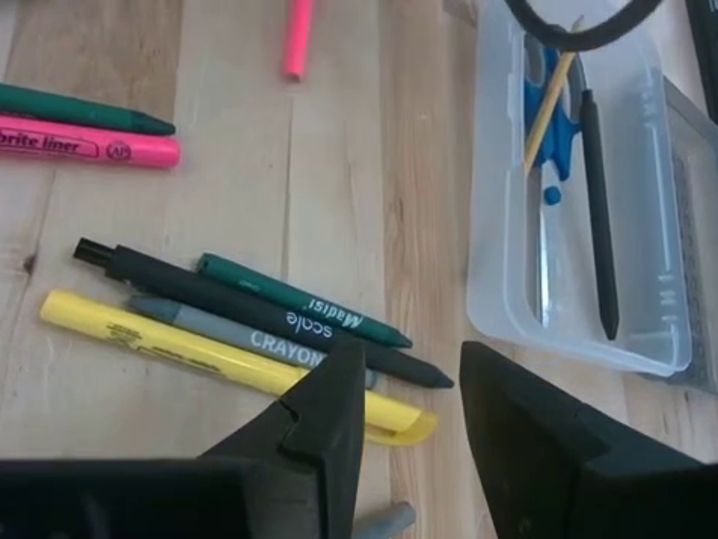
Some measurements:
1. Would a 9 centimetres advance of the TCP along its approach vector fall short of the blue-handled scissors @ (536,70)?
Yes
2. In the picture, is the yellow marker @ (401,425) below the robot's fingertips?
Yes
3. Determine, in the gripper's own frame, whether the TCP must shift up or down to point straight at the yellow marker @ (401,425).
Down
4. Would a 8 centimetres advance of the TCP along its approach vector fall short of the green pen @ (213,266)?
No
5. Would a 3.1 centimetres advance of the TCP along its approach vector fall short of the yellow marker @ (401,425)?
Yes
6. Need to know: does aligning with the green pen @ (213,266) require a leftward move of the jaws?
Yes
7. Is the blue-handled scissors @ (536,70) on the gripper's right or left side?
Right
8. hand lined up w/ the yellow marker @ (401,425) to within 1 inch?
No
